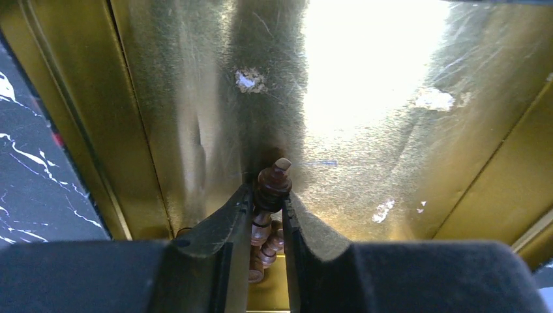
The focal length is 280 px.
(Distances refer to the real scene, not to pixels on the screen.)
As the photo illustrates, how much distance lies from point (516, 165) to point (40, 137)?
221 millimetres

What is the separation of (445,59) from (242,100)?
8.1cm

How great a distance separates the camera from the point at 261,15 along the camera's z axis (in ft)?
0.32

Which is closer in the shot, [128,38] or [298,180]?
[128,38]

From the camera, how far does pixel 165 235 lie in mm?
167

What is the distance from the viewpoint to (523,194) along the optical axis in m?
0.12

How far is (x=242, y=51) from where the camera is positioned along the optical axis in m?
0.10

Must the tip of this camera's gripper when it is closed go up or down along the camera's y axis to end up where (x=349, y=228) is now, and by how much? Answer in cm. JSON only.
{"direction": "down", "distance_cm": 2.6}

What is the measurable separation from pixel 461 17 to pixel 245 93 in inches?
3.25

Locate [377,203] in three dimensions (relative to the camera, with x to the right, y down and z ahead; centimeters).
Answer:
(6.1, 2.6, 16.2)

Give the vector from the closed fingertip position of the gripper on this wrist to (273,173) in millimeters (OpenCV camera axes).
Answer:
(3, -11, -19)

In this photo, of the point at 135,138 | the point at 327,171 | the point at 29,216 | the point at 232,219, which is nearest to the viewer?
the point at 232,219

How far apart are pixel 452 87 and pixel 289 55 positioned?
0.07 meters

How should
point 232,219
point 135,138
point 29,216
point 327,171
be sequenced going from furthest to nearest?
point 29,216 → point 327,171 → point 135,138 → point 232,219

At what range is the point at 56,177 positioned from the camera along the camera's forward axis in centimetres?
14.9

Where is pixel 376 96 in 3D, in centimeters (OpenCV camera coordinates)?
(4.4, -2.6, 11.8)

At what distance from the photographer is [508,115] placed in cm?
12.4

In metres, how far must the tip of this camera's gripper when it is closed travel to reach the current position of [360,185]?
0.05

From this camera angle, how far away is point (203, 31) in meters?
0.10

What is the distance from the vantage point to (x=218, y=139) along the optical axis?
13.0cm

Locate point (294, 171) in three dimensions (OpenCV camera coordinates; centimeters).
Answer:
(1.2, 0.6, 14.5)

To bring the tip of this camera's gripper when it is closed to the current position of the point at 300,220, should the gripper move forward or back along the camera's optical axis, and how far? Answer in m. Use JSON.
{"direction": "back", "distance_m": 0.054}

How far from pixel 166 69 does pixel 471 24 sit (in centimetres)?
11.2

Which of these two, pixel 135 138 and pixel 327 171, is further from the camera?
pixel 327 171

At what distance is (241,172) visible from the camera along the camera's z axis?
14.4cm

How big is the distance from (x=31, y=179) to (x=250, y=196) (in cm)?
12.1
